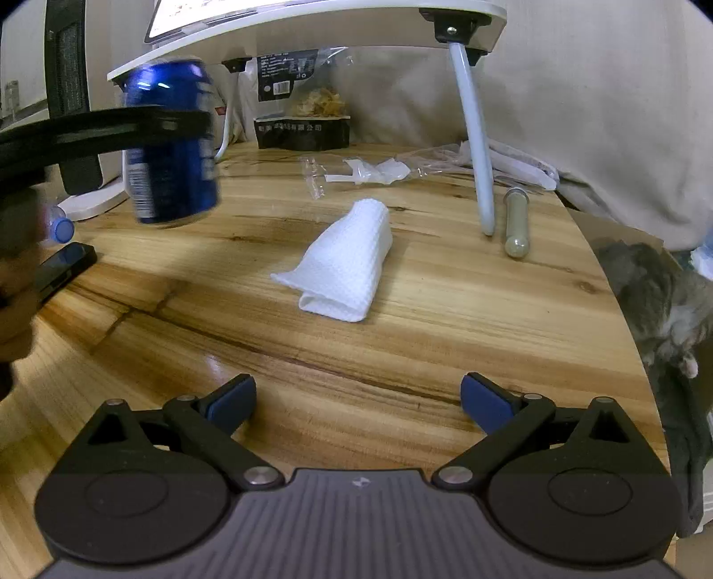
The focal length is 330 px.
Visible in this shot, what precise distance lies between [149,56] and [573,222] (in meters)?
0.54

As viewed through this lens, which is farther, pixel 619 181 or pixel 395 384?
pixel 619 181

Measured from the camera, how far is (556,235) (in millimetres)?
308

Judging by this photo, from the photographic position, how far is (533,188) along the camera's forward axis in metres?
0.43

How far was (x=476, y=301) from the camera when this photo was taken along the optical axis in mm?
216

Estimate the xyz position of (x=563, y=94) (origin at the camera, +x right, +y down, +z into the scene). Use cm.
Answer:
(35.8, -36.0, 40.9)

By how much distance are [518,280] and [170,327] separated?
25.5 cm

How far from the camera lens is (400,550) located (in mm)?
38

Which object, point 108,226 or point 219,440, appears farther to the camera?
point 108,226

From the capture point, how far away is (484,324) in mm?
198

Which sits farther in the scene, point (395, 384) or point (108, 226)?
point (108, 226)

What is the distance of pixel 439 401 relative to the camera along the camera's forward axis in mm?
154

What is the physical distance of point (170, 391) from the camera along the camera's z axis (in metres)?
0.15

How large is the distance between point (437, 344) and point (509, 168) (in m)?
0.40

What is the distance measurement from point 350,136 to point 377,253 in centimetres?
49.7

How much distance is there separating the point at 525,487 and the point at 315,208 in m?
0.33

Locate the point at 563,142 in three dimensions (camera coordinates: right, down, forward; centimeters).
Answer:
(36.8, -28.5, 45.9)

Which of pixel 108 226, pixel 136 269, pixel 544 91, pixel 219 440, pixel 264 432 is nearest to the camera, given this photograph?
pixel 219 440

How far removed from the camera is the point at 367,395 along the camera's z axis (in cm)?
15.7

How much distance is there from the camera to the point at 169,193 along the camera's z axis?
5.90 inches

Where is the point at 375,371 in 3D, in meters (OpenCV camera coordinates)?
(0.009, 0.037, 0.169)

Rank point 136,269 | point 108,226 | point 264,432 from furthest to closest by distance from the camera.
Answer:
point 108,226
point 136,269
point 264,432
